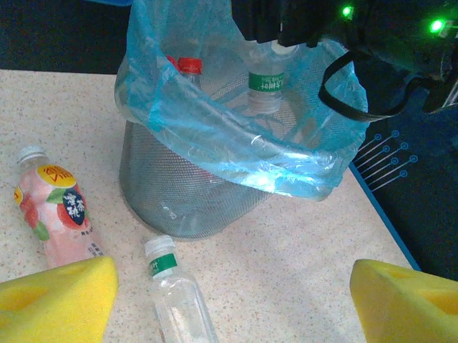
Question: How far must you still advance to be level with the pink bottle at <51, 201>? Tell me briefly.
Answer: About 201 mm along the axis.

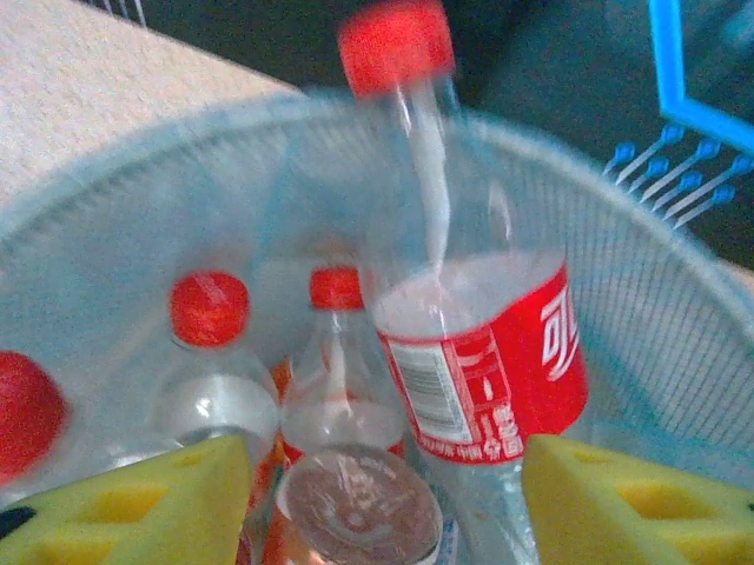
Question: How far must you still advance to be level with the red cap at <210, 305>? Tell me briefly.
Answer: About 89 mm along the axis.

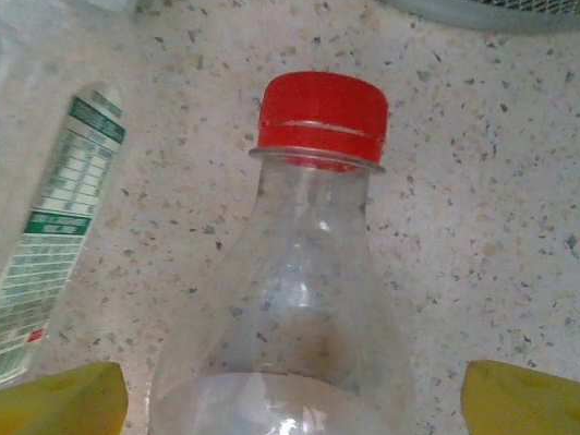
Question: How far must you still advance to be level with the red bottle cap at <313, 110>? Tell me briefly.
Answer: About 29 mm along the axis.

